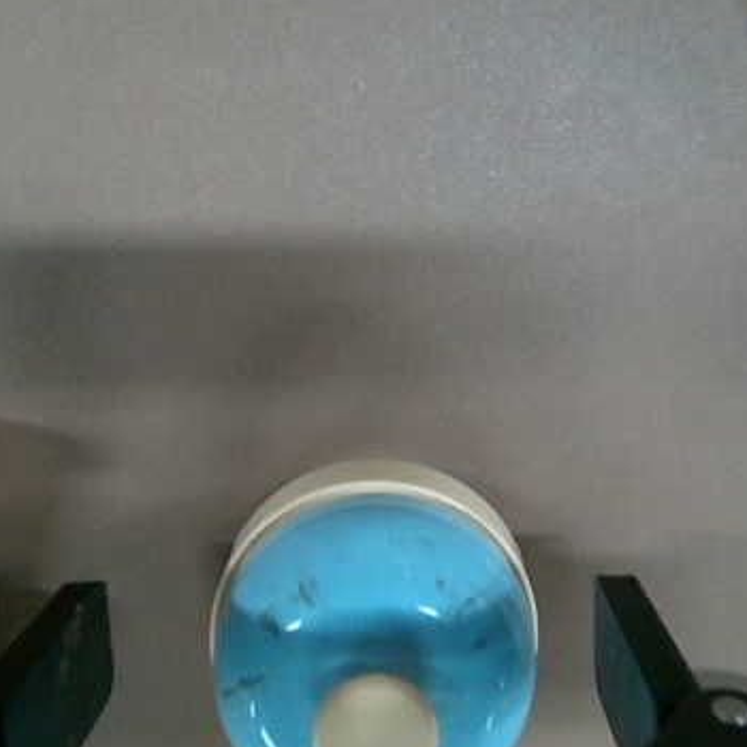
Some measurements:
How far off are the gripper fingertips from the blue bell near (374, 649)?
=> 1.3 inches
